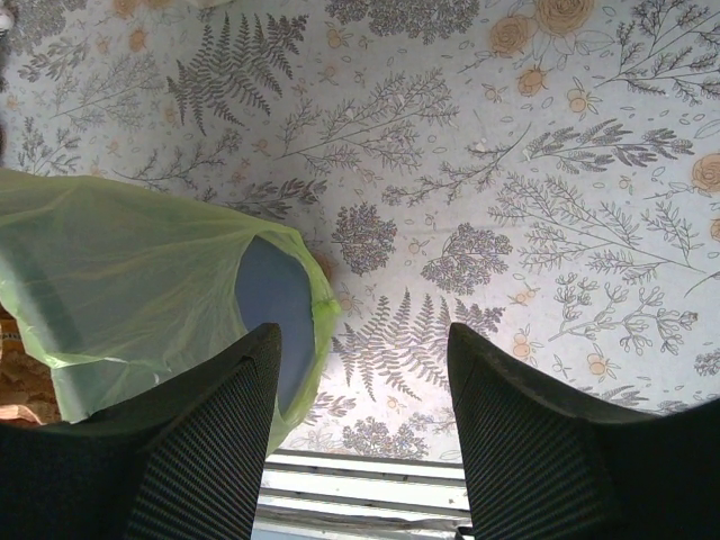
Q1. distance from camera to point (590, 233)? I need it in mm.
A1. 330 millimeters

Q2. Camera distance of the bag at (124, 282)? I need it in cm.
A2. 17.4 centimeters

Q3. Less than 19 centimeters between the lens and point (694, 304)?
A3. No

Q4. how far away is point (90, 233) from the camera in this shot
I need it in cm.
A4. 17.3 centimeters

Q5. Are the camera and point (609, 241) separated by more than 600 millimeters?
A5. No

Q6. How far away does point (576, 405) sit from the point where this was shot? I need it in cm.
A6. 7.6 centimeters

